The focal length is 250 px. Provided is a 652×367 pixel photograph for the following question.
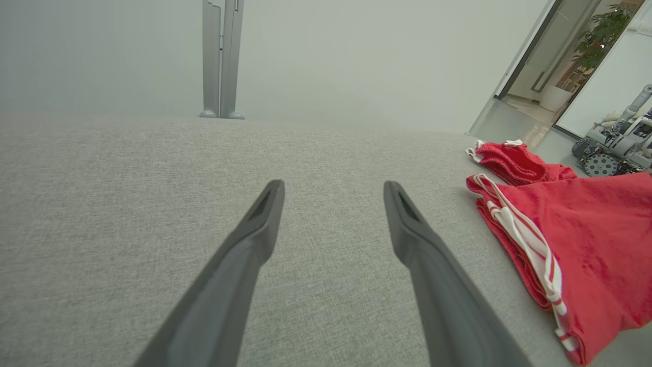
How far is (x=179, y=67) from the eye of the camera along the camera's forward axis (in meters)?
0.53

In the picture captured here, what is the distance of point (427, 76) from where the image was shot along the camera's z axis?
0.80 metres

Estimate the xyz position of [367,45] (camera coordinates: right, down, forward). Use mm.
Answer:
(107, -341, 661)

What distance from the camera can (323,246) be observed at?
19.4 centimetres

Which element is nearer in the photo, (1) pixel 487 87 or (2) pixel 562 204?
(2) pixel 562 204

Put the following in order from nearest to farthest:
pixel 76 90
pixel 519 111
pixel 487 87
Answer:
pixel 76 90, pixel 487 87, pixel 519 111

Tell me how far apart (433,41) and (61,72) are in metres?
0.90

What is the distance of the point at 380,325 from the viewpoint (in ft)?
0.52

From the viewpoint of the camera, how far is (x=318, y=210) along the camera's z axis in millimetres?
224

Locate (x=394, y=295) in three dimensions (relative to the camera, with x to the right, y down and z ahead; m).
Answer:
(0.048, 0.089, 0.177)

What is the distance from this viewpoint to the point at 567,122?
10.311 ft

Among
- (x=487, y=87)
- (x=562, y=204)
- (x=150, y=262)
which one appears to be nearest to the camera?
(x=150, y=262)

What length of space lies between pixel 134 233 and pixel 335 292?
14.1cm

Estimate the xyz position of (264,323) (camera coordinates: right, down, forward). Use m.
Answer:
(-0.036, 0.086, 0.140)

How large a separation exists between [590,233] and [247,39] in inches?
25.69

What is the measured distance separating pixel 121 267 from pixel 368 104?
736mm

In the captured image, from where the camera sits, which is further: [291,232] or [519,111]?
[519,111]

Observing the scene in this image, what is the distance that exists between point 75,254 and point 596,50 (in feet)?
16.37

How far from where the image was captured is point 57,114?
0.25m

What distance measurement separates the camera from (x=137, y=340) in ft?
0.39

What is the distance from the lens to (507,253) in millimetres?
249

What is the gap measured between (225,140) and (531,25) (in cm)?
110.8

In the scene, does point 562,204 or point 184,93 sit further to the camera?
point 184,93
